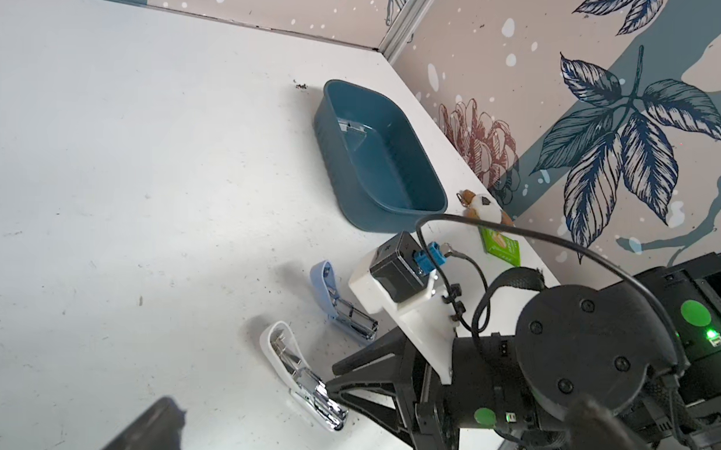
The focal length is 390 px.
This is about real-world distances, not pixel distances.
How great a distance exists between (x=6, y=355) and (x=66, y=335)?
3.3 cm

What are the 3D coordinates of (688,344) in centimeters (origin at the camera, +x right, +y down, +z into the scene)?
(19.1, 6.5, 22.9)

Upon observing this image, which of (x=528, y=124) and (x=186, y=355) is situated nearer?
(x=186, y=355)

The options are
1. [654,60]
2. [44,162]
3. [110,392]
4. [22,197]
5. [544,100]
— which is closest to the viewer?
[110,392]

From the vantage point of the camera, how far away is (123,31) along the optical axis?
0.511 metres

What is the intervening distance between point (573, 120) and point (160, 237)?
0.710 metres

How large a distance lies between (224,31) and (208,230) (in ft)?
1.250

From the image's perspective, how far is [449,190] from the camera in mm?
735

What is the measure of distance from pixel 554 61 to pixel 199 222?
26.86 inches

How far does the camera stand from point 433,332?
0.881ft

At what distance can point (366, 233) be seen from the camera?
0.540 meters

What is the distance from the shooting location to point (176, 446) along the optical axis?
10.0 cm

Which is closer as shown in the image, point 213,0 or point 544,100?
point 213,0

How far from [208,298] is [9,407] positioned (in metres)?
0.144

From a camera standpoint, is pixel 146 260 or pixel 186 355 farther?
pixel 146 260

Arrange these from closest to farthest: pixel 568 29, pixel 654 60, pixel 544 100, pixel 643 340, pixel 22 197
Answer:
pixel 643 340 < pixel 22 197 < pixel 654 60 < pixel 568 29 < pixel 544 100

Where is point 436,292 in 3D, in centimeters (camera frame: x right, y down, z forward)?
(5.1, 4.1, 26.7)

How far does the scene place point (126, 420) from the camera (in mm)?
297

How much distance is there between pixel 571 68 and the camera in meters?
0.702

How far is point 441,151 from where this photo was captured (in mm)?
805

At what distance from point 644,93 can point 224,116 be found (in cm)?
67.3

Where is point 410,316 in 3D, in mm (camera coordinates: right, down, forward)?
(33, 55, 261)

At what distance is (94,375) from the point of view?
0.985ft
